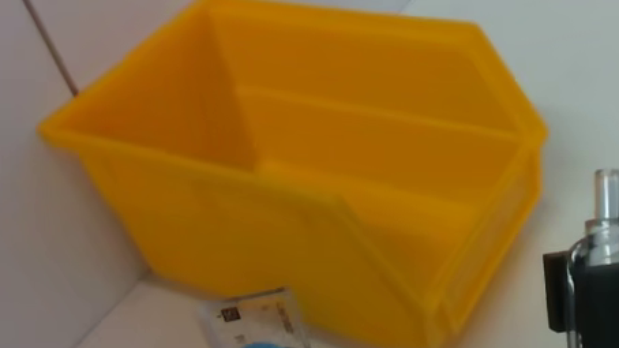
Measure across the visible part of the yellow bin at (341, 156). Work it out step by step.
Real size ≈ 23.7 cm
Opposite edges: (95, 82), (525, 217)
Apparent size = √((525 - 95)² + (217 - 82)²) = 451 px
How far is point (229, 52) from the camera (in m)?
0.501
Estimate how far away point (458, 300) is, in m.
0.387
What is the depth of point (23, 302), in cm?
43.3
